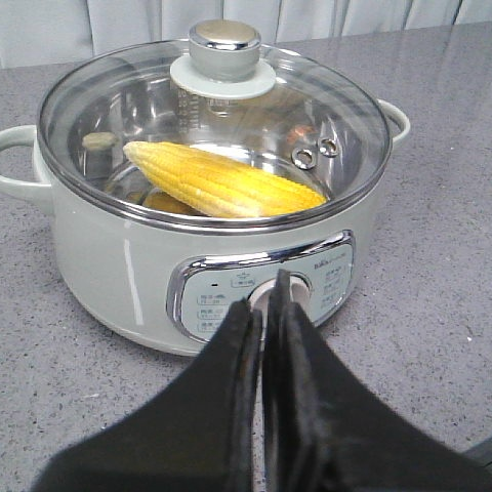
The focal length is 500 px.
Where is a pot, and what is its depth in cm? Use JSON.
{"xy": [160, 272], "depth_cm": 28.0}
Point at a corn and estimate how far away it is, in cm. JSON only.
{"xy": [221, 187], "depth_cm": 36.4}
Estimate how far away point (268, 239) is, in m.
0.272
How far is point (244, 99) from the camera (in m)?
0.315
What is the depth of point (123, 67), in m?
0.397
